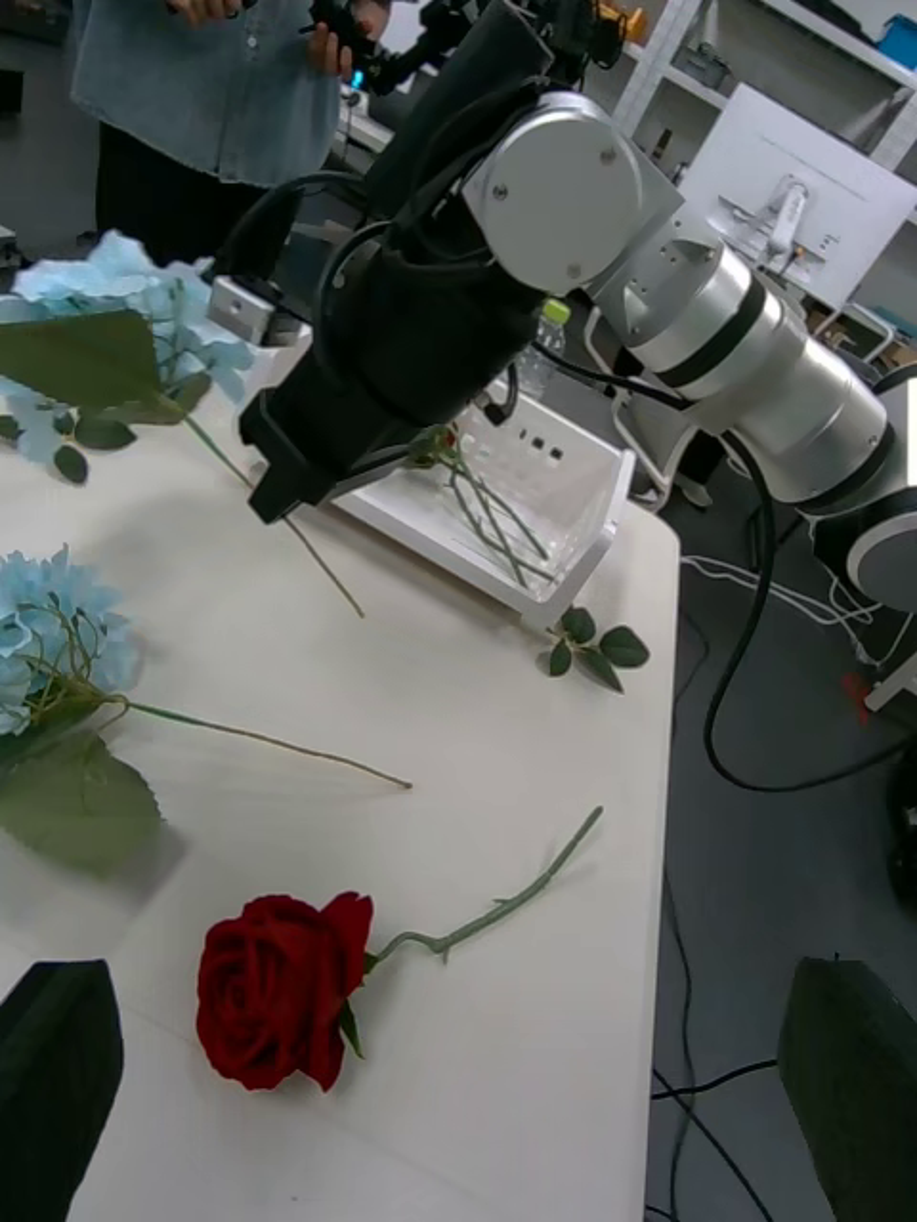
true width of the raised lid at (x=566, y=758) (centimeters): No raised lid in view
